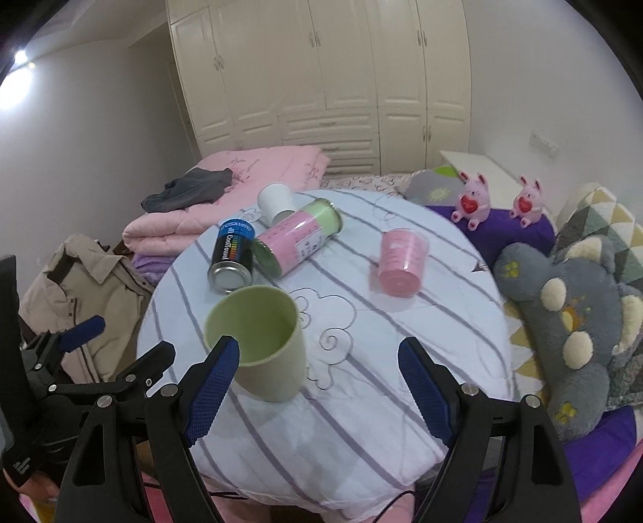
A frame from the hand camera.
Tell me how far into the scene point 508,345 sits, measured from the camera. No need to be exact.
The z-distance from the camera to point 508,345 is 240 mm.
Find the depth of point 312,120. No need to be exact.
The distance from the camera to point 312,120 is 1696 mm.
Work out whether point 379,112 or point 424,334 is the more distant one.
Comparing point 379,112 with point 424,334, the object at greater depth is point 379,112.
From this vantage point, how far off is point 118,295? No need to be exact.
The depth of point 118,295 is 696 mm.
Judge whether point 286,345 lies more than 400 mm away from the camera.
No
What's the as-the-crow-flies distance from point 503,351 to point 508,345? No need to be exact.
Point 508,345 lies at a distance from point 503,351 of about 25 mm.
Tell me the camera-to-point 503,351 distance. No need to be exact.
Point 503,351 sits 227 mm from the camera.
